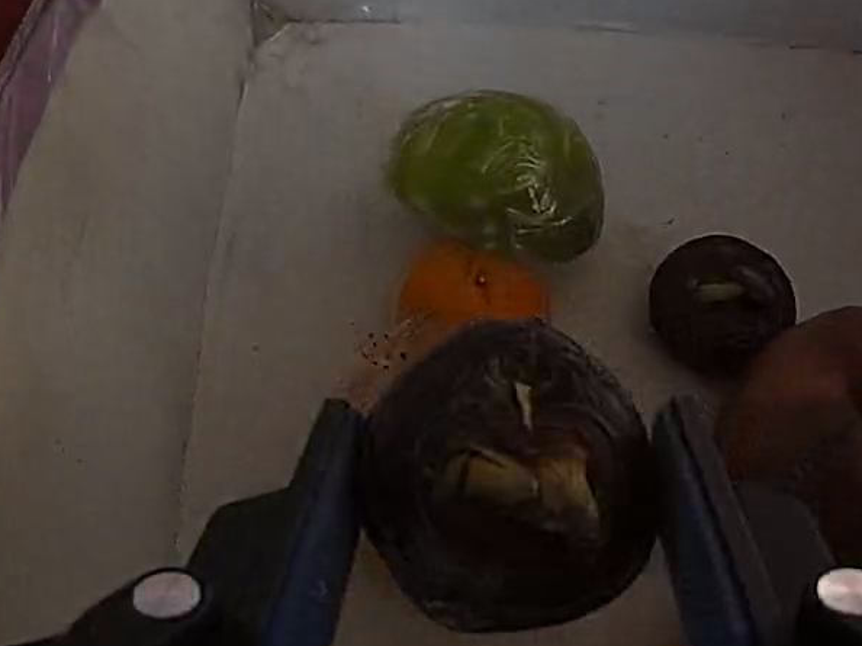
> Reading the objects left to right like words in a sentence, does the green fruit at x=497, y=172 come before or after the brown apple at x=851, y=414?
Before.
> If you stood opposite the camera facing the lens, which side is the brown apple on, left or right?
Left.
